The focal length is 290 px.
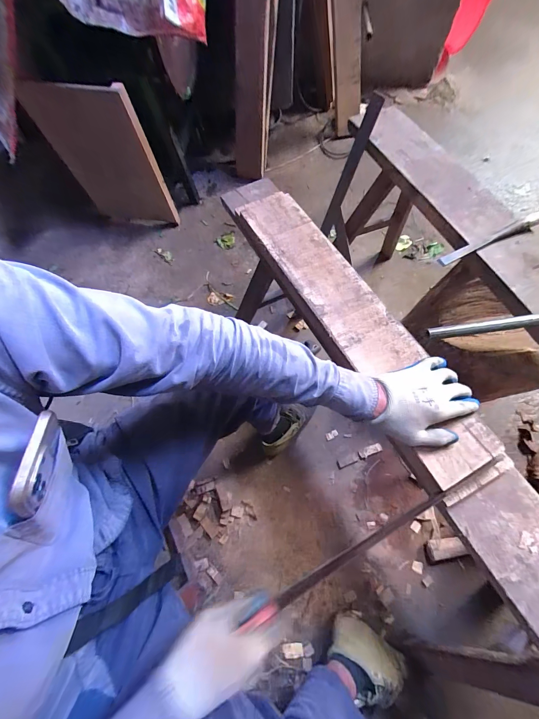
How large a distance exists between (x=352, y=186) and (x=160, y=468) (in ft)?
4.498

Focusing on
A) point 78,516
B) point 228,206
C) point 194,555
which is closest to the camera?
point 78,516

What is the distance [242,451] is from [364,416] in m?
0.590

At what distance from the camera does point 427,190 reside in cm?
67.2

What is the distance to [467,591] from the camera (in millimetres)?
769

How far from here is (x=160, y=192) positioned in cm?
117.2

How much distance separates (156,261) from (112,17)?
2.239 feet

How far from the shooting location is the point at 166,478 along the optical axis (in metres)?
0.509

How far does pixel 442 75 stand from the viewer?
1646 millimetres

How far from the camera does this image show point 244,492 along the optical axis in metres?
0.864

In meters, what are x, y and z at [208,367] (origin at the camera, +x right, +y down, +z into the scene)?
(-0.069, 0.009, 0.333)

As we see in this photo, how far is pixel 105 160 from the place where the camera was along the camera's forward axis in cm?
108.8

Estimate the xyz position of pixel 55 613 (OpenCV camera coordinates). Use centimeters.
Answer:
(-20.2, 24.0, 27.8)

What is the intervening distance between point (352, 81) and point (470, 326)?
157.5 centimetres

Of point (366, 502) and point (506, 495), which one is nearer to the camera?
point (506, 495)

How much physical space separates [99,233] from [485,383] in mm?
1585

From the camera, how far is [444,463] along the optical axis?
416 millimetres

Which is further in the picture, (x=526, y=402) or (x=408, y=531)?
(x=526, y=402)

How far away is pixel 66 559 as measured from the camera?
316 mm

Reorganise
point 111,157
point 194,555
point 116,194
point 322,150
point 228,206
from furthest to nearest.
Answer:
point 322,150
point 116,194
point 111,157
point 194,555
point 228,206

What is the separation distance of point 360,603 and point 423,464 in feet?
1.910

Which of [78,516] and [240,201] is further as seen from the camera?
[240,201]

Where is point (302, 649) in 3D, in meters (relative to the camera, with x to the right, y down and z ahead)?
(0.082, 0.709, 0.719)
